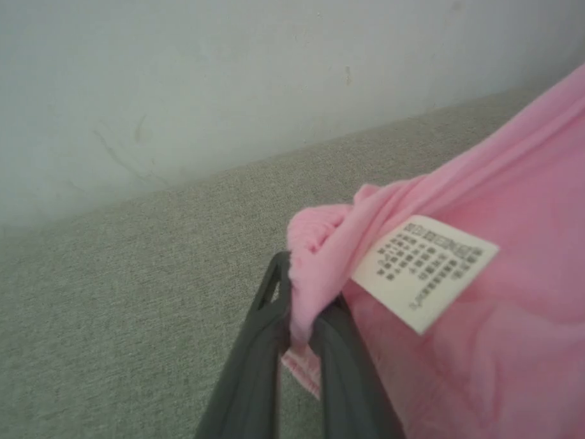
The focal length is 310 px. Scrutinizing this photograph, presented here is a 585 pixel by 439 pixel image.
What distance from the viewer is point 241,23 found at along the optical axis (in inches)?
10.99

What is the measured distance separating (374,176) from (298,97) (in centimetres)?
17.4

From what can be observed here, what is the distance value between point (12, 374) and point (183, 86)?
260 mm

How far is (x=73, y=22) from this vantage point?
25.2 centimetres

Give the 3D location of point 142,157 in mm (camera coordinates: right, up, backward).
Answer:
(-167, 68, -357)

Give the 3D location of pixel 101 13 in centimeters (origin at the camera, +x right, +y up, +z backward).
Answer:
(-15.4, 16.6, -25.2)

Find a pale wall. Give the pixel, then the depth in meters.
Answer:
(159,89), 0.306 meters

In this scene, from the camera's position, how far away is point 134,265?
19.5 cm

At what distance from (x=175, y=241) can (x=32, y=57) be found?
216 millimetres

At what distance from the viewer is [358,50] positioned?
319 millimetres

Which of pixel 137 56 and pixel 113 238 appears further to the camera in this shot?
pixel 137 56

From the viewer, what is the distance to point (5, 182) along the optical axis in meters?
0.339

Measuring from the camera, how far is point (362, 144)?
252 millimetres

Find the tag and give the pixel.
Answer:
(423, 271)

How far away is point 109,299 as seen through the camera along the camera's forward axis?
179mm

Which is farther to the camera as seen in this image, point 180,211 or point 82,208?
point 82,208

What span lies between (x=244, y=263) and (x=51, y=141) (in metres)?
0.277

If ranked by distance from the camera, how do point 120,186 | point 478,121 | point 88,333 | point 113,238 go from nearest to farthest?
point 88,333, point 113,238, point 478,121, point 120,186

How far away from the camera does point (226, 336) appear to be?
147 mm
